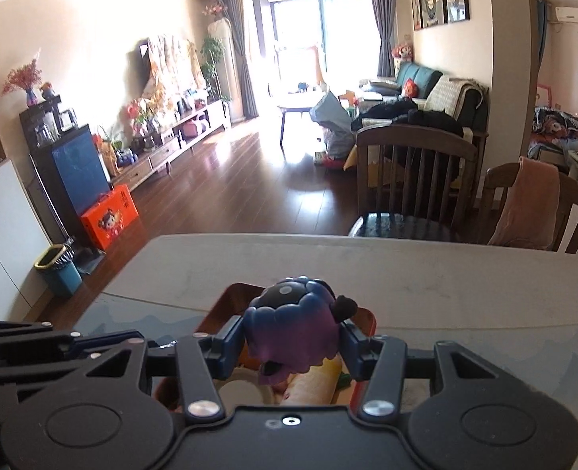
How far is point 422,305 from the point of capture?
1.205 feet

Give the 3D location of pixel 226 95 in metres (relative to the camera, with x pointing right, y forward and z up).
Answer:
(-0.959, 4.143, 2.155)

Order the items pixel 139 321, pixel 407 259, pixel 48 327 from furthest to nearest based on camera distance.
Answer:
pixel 407 259
pixel 139 321
pixel 48 327

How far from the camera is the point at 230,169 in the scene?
2911 millimetres

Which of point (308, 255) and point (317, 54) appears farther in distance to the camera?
point (317, 54)

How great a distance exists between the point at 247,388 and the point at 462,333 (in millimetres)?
273

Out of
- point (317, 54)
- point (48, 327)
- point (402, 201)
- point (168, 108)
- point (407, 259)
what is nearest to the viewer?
point (48, 327)

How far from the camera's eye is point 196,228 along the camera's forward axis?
2.08 m

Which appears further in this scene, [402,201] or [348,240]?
[402,201]

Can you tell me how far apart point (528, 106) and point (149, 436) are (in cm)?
220.3

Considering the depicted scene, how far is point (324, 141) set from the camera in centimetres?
243.6

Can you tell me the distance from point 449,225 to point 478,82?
130.1 cm

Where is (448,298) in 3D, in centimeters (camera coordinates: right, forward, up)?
(22.7, 36.9, -8.7)

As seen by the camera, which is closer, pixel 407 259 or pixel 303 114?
pixel 407 259

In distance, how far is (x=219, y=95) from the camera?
4060 millimetres

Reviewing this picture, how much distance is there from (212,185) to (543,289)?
2.62m

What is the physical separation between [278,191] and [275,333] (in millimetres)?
2314

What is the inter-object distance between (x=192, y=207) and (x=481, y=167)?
218.3 cm

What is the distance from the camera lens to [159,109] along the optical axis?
2.92m

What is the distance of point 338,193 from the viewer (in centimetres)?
225.6

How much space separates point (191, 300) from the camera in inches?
16.87

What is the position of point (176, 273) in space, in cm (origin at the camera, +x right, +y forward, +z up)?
(-19.5, 48.4, -6.4)

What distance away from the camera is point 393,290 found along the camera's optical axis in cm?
39.8
